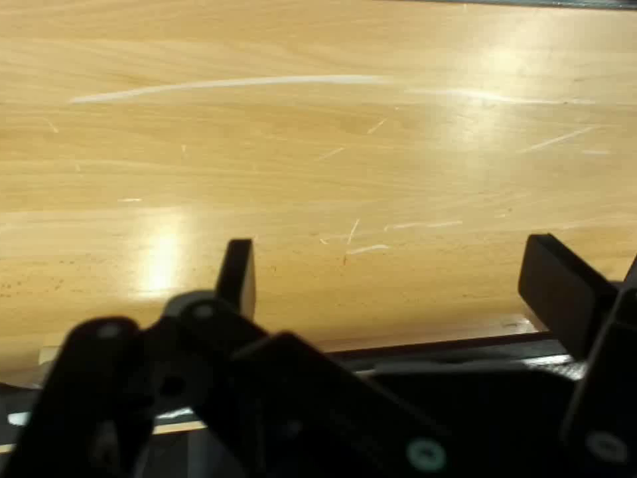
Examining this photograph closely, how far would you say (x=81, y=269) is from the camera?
0.432m

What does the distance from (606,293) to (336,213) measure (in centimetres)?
32.7

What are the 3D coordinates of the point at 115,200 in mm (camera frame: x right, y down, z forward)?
(-168, -32, 404)

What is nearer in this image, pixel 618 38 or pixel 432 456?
pixel 432 456

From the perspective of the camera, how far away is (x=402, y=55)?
14.97 inches

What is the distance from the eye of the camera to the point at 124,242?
16.69 inches

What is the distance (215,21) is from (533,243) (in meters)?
0.291

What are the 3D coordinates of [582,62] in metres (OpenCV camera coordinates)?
(0.217, -0.145, 0.399)

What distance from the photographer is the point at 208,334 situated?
10.1 cm

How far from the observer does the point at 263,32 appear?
36.0cm

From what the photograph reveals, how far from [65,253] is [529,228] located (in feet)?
1.409

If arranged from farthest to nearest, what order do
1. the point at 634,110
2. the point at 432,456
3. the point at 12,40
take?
the point at 634,110 → the point at 12,40 → the point at 432,456

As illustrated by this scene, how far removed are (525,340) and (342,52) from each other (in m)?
0.370

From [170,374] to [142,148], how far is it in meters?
0.319

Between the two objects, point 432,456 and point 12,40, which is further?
point 12,40

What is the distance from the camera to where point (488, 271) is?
0.499 meters

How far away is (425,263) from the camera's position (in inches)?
18.98

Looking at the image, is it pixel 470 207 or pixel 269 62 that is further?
pixel 470 207

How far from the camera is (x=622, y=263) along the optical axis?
517 millimetres

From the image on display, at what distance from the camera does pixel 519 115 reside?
16.38 inches

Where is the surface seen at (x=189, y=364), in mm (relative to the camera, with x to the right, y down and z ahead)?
(-28, 27, 105)

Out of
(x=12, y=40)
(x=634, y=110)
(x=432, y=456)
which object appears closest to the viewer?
(x=432, y=456)

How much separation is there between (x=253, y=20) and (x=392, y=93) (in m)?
0.122
